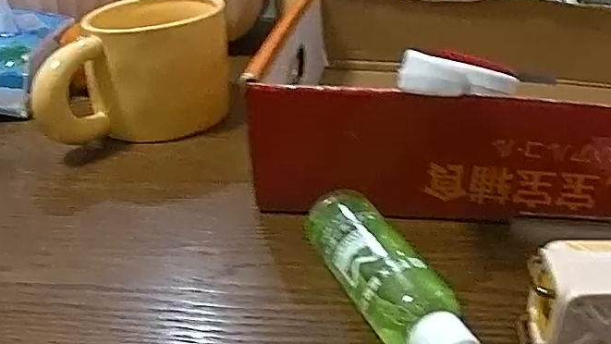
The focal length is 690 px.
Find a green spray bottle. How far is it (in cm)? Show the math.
Position in the image: (397, 293)
Endpoints: (378, 334), (445, 284)
Apparent size = √((445 − 378)² + (334 − 284)²) = 84 px
True size ≈ 3.1 cm
Distance from the camera = focal length × true size ÷ apparent size = 690 × 3.1 ÷ 84 = 25.5 cm
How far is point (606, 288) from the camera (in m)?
0.242
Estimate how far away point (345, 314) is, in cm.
28.5
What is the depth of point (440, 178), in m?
0.330
